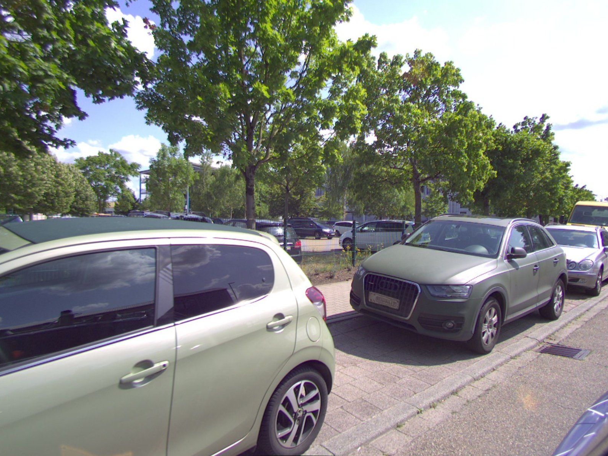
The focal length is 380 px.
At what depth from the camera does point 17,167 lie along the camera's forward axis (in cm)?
1924

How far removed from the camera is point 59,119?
873cm

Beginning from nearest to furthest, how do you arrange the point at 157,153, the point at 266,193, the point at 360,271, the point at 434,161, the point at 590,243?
1. the point at 360,271
2. the point at 590,243
3. the point at 434,161
4. the point at 157,153
5. the point at 266,193

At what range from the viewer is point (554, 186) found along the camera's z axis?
24385mm

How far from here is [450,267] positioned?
446 cm

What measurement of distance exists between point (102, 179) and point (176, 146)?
224 ft

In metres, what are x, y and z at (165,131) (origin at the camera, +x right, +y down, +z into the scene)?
(-2.96, -1.98, 7.96)

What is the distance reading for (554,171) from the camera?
2581cm

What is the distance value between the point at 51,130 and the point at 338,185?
31.4m

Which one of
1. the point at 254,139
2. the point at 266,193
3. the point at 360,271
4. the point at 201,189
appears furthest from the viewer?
the point at 201,189

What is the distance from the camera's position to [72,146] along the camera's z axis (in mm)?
8349

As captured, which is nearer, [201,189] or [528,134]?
[528,134]

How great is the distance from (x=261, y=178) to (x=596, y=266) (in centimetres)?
1034

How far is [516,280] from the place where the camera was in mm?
4840

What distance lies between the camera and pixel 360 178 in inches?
649

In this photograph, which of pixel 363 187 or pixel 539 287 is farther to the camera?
pixel 363 187

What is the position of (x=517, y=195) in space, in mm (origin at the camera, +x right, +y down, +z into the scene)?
(14227, -2061, 25406)

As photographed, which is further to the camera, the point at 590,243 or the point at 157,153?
the point at 157,153

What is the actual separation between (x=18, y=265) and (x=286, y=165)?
26.4 feet

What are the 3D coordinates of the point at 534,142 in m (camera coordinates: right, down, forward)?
(12.18, -4.36, 20.10)

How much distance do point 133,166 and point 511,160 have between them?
69563mm

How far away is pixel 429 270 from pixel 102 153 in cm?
7956

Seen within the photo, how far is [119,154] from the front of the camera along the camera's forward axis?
74455 millimetres
